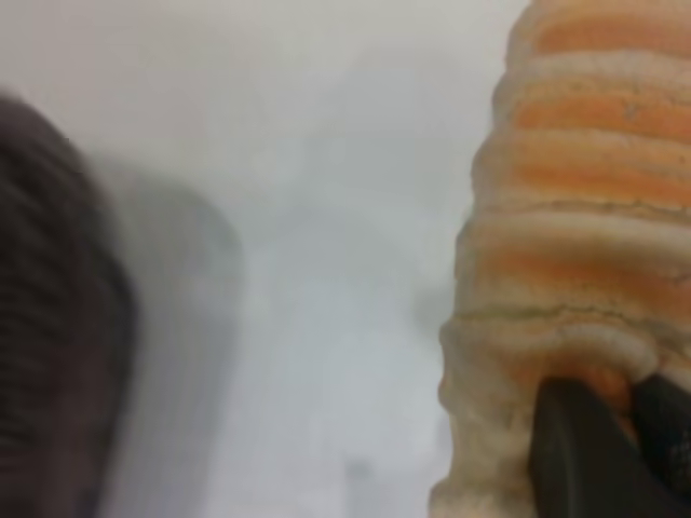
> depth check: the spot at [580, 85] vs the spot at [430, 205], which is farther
the spot at [430, 205]
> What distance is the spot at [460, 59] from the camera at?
around 9.2 inches
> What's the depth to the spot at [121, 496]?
around 9.4 inches
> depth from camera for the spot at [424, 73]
around 9.3 inches
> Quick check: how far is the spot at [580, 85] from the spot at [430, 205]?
around 4.4 inches
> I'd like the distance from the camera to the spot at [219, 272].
around 9.4 inches
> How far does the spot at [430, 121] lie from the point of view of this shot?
around 9.3 inches
